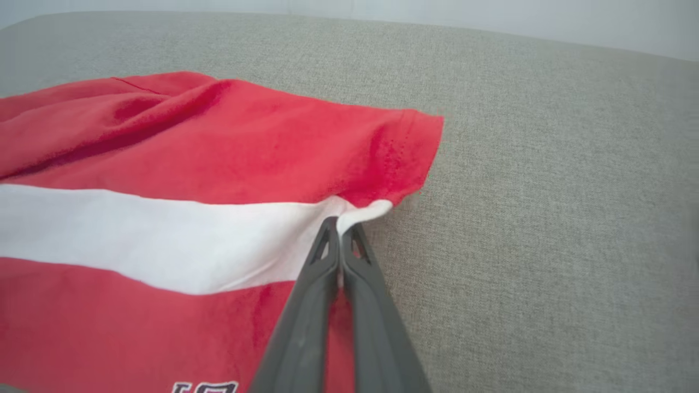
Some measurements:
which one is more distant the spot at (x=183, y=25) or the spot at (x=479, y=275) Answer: the spot at (x=183, y=25)
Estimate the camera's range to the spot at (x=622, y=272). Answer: 0.137 m
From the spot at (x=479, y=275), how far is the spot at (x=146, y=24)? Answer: 0.409 m
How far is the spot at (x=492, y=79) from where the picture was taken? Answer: 0.210 m
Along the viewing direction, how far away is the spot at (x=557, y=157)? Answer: 0.170 m
